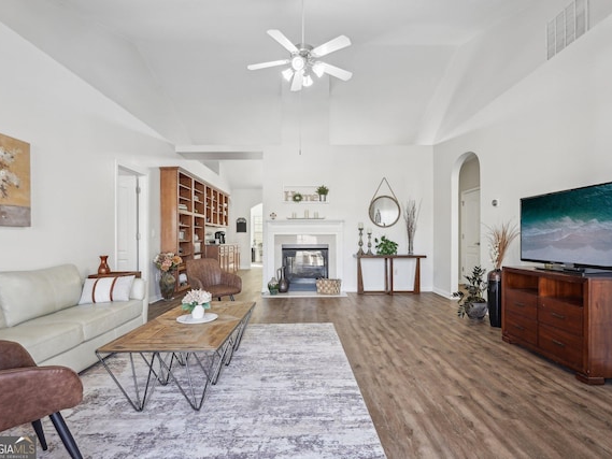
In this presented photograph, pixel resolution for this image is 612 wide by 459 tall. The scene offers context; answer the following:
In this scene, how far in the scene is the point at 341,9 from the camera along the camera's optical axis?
3958mm

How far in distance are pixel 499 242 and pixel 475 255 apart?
248cm

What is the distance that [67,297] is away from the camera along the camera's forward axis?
121 inches

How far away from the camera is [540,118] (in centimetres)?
353

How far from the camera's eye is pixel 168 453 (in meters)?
1.65

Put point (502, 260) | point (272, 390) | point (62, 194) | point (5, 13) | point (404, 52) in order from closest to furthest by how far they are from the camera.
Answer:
point (272, 390)
point (5, 13)
point (62, 194)
point (502, 260)
point (404, 52)

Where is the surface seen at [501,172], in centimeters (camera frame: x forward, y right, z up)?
(421, 260, 76)

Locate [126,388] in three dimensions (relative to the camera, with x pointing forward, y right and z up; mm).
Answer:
(2372, -1308, -1161)

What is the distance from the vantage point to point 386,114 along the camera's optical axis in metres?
6.52

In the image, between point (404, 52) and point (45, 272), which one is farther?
point (404, 52)

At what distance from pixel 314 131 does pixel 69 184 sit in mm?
4130

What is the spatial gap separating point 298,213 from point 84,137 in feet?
11.6

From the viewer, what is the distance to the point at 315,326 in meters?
3.92

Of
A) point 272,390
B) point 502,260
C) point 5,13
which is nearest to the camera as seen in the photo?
point 272,390

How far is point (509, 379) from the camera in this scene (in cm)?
246

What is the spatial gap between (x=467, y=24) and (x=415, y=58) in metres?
1.09

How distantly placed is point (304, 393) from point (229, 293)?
258cm

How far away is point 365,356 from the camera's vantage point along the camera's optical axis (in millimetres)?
2971

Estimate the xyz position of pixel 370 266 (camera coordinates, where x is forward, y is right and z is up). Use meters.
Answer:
(6.13, 1.24, -0.70)

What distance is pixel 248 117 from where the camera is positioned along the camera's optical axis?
6.80m

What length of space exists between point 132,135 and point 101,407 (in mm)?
3945

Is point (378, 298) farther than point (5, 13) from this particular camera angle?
Yes

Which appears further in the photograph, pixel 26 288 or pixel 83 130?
pixel 83 130
